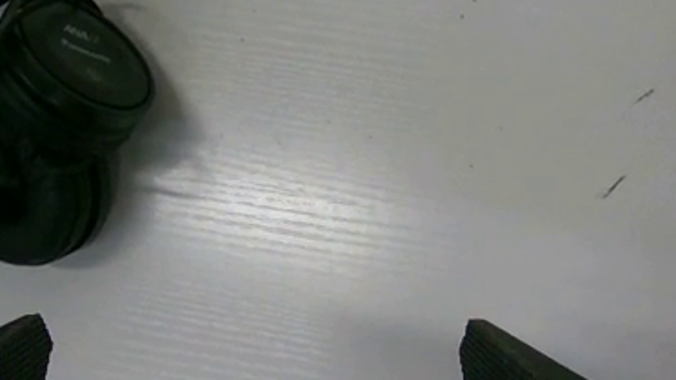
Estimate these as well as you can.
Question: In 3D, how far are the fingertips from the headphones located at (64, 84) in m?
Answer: 0.16 m

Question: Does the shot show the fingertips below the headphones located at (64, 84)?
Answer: yes

